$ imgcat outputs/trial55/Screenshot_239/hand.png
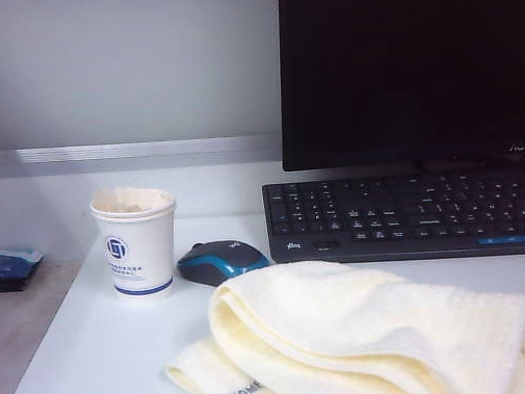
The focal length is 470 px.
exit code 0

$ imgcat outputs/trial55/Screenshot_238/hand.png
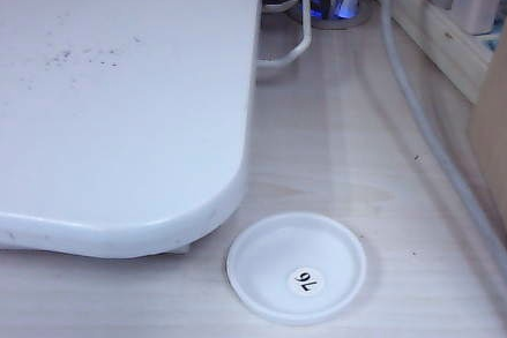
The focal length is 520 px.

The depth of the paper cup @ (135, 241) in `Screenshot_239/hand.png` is 0.397 meters.
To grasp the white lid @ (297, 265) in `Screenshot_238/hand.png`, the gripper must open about 0.072 meters.
